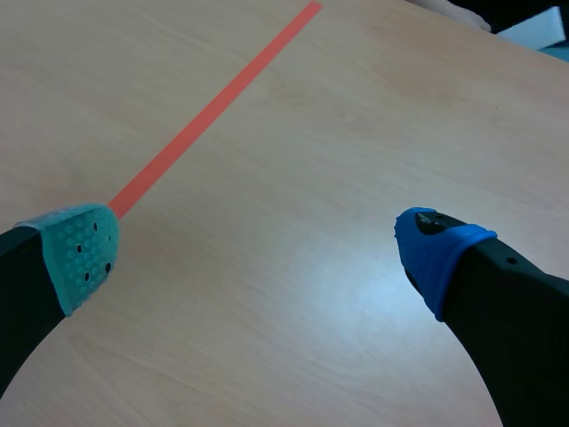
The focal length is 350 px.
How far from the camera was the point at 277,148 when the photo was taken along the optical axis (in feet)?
1.240

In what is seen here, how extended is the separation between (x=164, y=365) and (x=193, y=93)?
293 mm

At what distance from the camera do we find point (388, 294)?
0.309 meters

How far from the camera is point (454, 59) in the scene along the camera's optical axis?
486 mm

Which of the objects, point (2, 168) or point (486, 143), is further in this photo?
point (486, 143)

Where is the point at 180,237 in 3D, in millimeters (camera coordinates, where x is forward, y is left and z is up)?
(317, 99, -24)

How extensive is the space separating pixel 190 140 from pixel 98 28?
0.232 m

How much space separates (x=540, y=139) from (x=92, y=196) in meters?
0.512

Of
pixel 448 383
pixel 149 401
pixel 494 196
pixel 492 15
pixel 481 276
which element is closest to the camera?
pixel 481 276

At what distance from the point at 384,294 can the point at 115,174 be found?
0.282 meters

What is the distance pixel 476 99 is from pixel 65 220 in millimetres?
491

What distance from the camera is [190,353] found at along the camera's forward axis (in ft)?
0.887

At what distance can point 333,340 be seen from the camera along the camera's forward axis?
285 millimetres

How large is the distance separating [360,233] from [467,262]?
0.825ft

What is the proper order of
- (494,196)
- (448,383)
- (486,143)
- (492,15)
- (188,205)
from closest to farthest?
(448,383) < (188,205) < (494,196) < (486,143) < (492,15)

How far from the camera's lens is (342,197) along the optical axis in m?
0.354

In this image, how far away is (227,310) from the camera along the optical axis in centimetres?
28.9

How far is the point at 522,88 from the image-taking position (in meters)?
0.469

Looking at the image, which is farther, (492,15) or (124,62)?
(492,15)

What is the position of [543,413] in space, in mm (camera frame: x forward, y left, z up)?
(65, -48, -38)

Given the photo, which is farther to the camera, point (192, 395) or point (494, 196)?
point (494, 196)

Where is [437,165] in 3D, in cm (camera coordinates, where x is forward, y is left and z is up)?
(38.6, -16.5, 5.1)

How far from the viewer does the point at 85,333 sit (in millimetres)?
270
